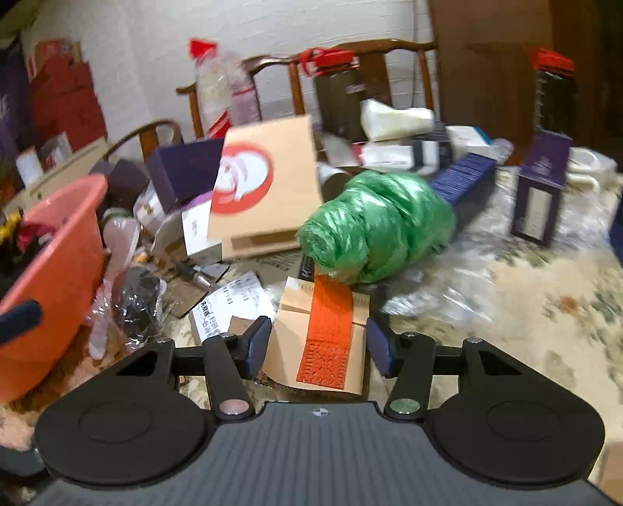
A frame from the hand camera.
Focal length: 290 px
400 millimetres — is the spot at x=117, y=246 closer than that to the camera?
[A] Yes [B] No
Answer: A
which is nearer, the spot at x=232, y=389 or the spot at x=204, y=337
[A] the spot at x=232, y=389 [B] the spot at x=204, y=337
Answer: A
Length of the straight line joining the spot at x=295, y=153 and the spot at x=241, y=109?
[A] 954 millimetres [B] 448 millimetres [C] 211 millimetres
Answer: C
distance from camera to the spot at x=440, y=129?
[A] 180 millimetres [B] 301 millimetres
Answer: B
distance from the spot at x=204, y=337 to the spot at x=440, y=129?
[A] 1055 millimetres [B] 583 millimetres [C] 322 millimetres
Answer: C
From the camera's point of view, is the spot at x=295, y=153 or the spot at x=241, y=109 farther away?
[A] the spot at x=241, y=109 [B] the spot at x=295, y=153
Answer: A
